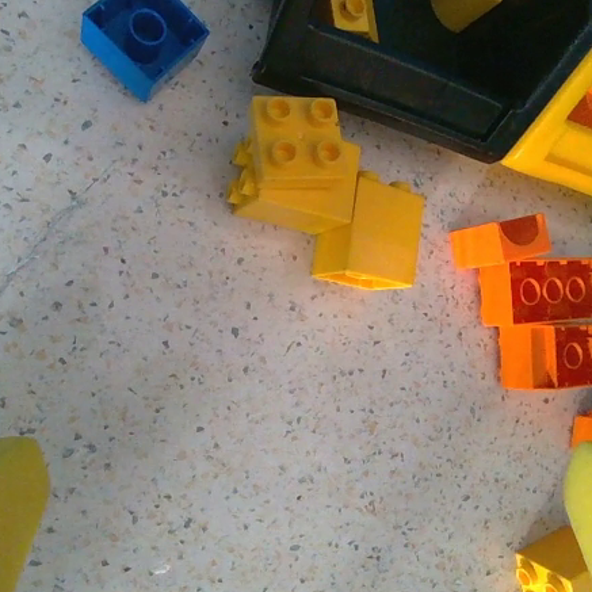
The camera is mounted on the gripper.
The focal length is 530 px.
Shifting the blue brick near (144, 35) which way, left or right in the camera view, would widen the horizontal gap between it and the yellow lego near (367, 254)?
left
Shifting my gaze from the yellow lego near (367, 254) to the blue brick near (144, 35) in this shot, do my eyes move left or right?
left
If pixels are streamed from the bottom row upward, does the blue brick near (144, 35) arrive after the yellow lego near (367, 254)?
yes
